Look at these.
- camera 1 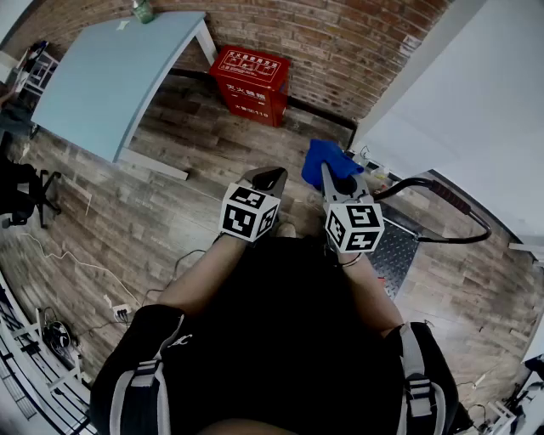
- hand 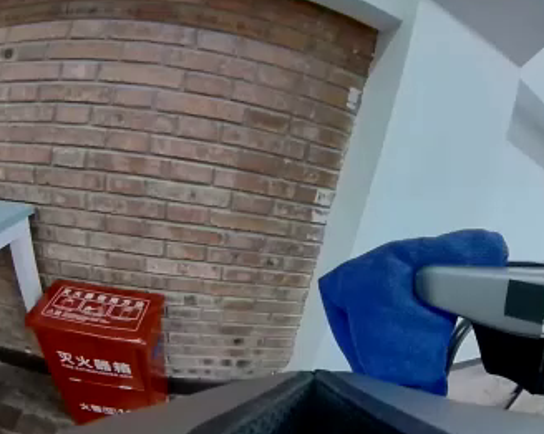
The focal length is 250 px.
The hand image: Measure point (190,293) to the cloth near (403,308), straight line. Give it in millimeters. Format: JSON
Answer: {"value_mm": 794}
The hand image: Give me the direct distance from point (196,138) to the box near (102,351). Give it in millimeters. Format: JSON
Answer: {"value_mm": 621}
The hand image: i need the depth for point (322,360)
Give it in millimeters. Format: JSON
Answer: {"value_mm": 724}
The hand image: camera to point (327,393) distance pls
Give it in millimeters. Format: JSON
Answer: {"value_mm": 82}
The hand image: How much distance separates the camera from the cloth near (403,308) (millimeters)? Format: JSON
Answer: {"value_mm": 126}
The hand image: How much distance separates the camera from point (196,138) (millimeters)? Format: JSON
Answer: {"value_mm": 672}
